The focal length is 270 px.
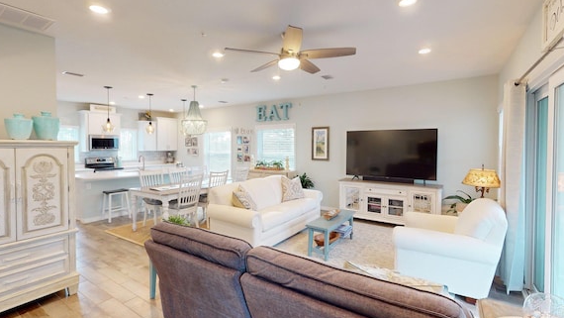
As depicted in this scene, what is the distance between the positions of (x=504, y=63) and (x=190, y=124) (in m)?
5.11

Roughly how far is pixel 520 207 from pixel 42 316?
4.56 m

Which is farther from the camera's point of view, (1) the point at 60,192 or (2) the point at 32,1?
(1) the point at 60,192

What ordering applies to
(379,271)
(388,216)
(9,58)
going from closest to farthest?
(379,271)
(9,58)
(388,216)

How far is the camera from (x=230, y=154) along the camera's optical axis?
308 inches

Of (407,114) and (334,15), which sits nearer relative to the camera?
(334,15)

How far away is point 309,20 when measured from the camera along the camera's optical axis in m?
2.50

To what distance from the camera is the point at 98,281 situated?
2916 mm

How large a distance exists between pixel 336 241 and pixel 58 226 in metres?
3.45

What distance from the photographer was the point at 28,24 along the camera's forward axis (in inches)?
96.8

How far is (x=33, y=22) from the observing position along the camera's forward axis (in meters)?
2.42

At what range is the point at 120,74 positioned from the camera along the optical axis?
14.0 feet

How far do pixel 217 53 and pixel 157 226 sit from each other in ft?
7.46

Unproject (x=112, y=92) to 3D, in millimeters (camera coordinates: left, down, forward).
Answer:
(3684, -1440, 5691)

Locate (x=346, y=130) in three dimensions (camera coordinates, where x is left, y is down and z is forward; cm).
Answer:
(-139, -63, 588)

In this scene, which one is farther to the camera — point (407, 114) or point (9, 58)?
point (407, 114)

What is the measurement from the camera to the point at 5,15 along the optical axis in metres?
2.28

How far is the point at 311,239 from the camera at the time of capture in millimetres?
3571

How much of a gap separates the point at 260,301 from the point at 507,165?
9.28 feet

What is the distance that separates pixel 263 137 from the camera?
7166 millimetres

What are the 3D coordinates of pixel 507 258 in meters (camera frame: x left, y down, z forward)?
(-2.25, 0.99, 2.81)

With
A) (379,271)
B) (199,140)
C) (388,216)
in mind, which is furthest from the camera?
(199,140)

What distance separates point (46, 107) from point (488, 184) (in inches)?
195
